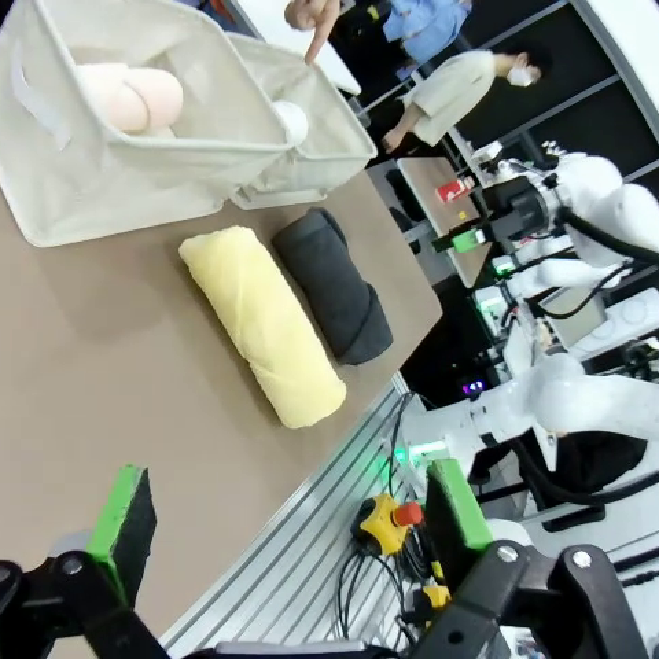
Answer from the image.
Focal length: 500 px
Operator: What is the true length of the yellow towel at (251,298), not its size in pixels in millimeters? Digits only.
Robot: 211
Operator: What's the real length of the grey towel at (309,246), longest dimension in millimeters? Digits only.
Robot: 202
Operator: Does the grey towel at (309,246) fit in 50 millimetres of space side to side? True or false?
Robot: false
